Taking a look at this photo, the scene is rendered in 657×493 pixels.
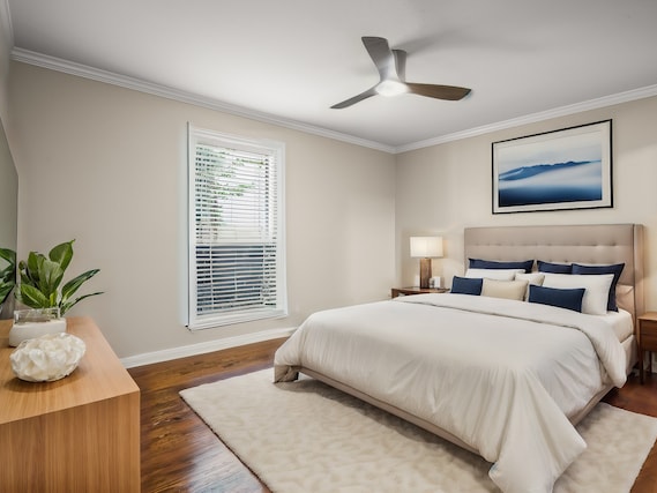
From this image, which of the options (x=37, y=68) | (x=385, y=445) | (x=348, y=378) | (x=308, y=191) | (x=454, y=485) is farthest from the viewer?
(x=308, y=191)

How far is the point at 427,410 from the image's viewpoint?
2089 millimetres

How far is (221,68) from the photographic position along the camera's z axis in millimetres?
3227

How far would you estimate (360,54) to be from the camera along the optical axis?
2.96 m

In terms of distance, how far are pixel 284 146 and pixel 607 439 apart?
3.99m

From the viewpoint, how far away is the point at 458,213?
5019 mm

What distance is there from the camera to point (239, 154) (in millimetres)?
4268

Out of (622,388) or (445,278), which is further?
(445,278)

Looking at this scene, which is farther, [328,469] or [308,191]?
[308,191]

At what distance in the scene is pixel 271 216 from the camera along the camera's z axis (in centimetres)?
452

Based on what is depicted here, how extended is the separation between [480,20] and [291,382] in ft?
9.80

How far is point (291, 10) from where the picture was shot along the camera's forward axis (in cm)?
243

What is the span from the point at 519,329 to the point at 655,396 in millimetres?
1491

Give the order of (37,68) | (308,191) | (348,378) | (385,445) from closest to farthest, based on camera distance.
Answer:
1. (385,445)
2. (348,378)
3. (37,68)
4. (308,191)

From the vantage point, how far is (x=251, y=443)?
2.22 meters

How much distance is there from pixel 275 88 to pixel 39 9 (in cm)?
175

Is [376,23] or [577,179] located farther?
[577,179]

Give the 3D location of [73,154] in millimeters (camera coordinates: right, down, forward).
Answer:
(-2124, -770, 3273)

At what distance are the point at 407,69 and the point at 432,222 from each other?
253 centimetres

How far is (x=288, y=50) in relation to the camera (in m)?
2.91

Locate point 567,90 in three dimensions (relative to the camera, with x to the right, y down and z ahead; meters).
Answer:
(2.28, -1.48, 3.57)

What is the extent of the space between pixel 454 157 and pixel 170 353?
4119 mm

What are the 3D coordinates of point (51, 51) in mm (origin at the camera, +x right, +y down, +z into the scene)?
(-2124, -1498, 3019)
